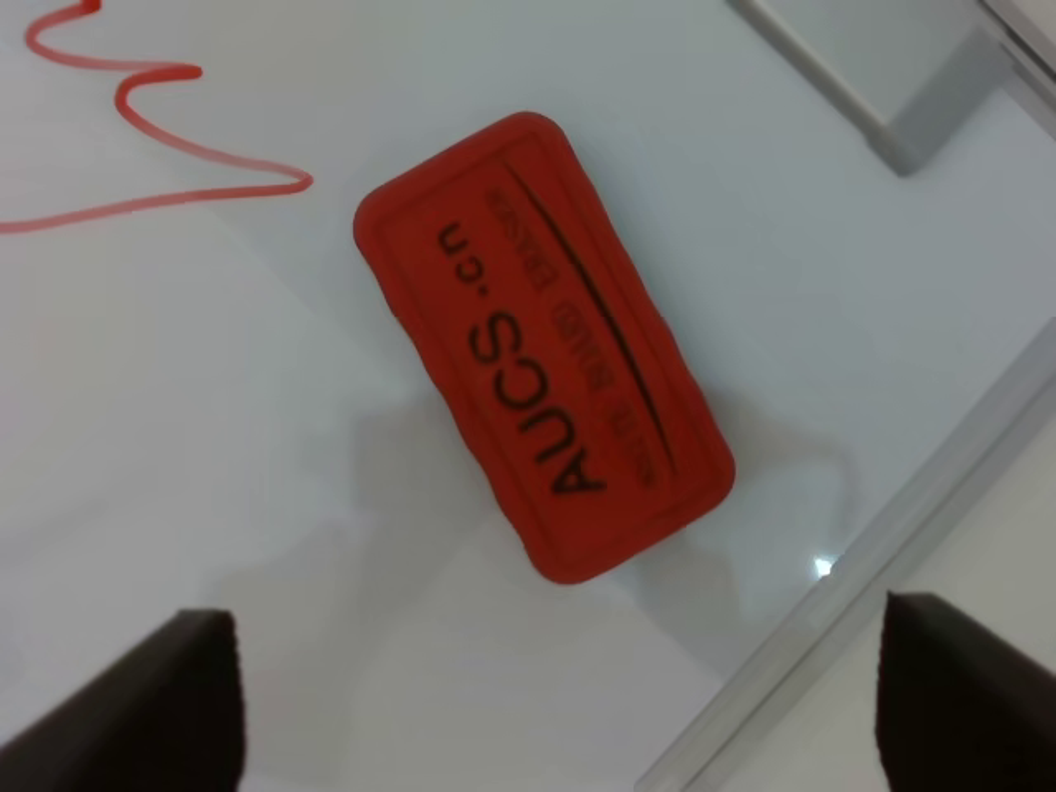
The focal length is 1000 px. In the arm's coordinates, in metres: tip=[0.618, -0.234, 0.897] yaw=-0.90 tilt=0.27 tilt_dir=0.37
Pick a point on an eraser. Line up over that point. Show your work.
Eraser: pixel (611, 441)
Where the gripper would land: (480, 443)
Gap right in the image ≈ 0.033 m
Gap up in the image ≈ 0.000 m
Image right, in the arm's axes = (cos(yaw), sin(yaw)) = (cos(-0.90), sin(-0.90)) = (0.622, -0.783)
Image up, in the arm's axes = (-sin(yaw), cos(yaw)) = (0.783, 0.622)
Move = gap right × image right + gap up × image up = 0.033 × (0.622, -0.783) + 0.000 × (0.783, 0.622) = (0.021, -0.026) m
Target = tip + move = (0.618, -0.234) + (0.021, -0.026) = (0.639, -0.260) m
Length of the move = √(0.021² + (-0.026)²) = 0.033 m
Lined up before moving (within 0.02 m)? 0.033 ≥ 0.02, so no
